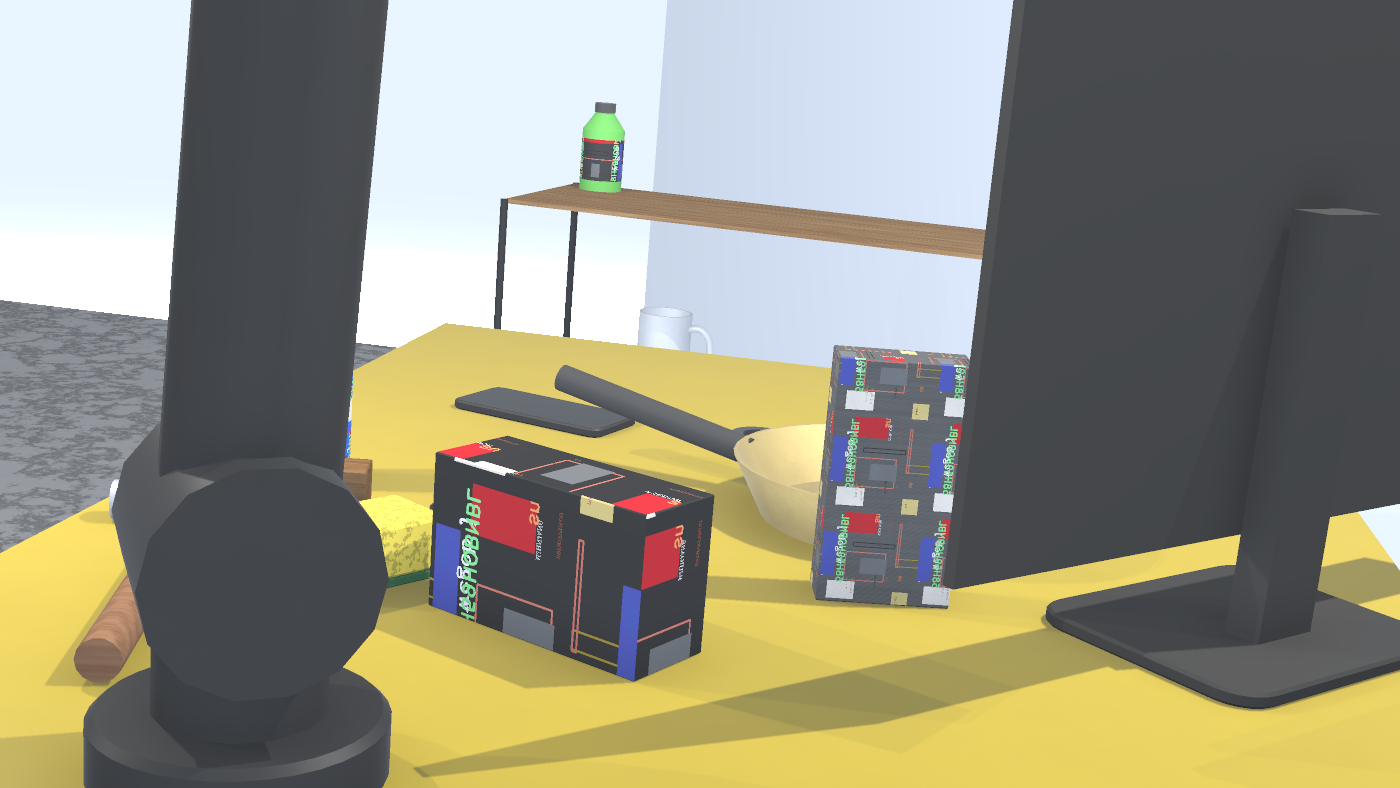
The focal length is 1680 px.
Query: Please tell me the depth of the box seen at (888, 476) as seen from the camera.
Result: Approx. 42.4 inches.
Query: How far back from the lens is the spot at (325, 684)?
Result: Approx. 30.6 inches.
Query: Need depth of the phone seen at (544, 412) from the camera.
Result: Approx. 58.7 inches.
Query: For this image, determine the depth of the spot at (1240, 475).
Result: Approx. 41.2 inches.
